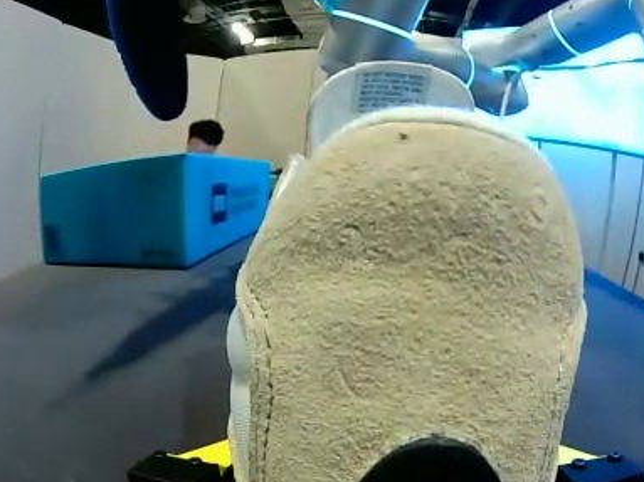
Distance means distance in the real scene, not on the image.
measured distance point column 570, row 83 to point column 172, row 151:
2.57 meters
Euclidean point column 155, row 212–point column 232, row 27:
5.58 meters
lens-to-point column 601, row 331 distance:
0.25 meters
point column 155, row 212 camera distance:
0.41 meters
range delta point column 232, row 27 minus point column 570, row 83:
3.44 meters
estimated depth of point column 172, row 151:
2.49 meters
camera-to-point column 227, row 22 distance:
4.67 meters
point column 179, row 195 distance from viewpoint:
0.41 meters
